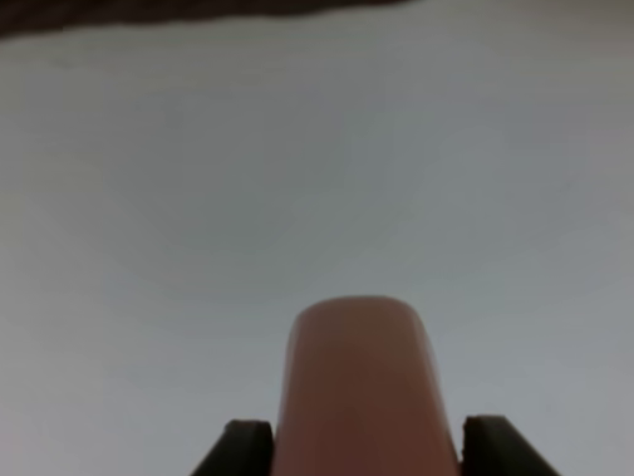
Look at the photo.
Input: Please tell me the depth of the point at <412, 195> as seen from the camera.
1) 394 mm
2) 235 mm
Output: 2
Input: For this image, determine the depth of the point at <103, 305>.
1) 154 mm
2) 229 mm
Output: 2
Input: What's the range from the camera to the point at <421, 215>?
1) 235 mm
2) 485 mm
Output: 1
